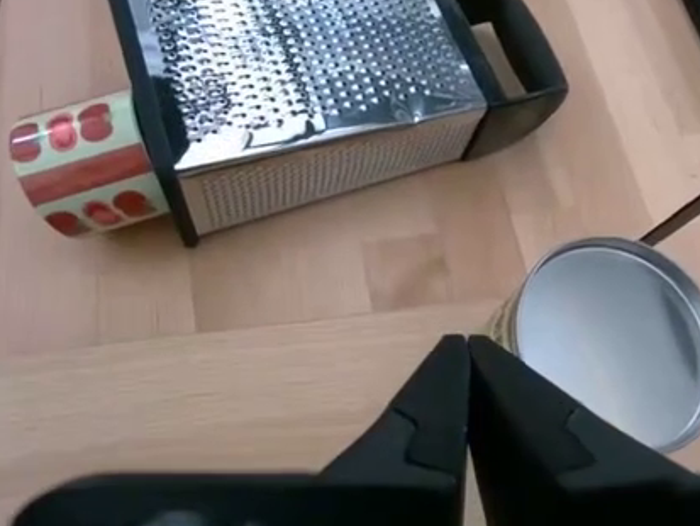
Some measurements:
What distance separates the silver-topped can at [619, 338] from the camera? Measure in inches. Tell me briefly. From where the picture was taken, the silver-topped can at [619, 338] is about 6.2 inches away.
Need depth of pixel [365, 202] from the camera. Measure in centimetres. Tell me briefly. Measured from the camera, pixel [365, 202] is 33.2 centimetres away.
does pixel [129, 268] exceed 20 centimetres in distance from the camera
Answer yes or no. Yes.
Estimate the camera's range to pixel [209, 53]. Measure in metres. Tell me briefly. The camera is separated from pixel [209, 53] by 0.276 metres.
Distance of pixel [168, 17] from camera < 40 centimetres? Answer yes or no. Yes.
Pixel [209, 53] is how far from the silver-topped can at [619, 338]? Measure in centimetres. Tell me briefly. The Euclidean distance from the silver-topped can at [619, 338] to pixel [209, 53] measures 22.7 centimetres.
